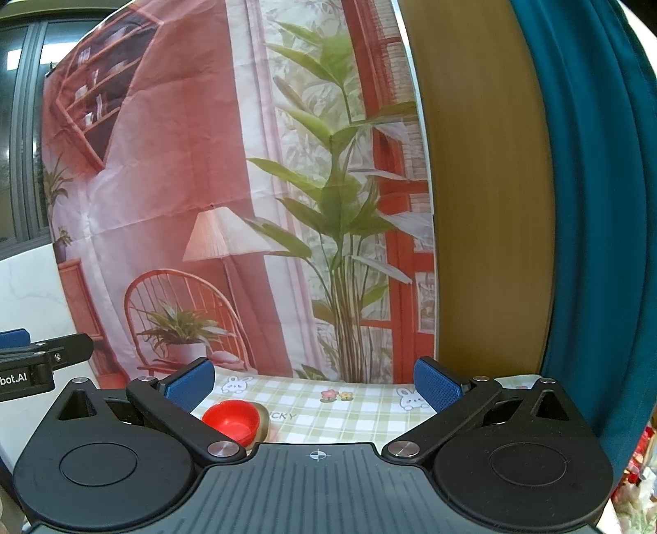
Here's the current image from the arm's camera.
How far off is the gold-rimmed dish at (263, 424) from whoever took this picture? about 0.575 m
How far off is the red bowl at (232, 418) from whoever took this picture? about 0.609 m
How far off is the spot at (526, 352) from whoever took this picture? about 0.645 m
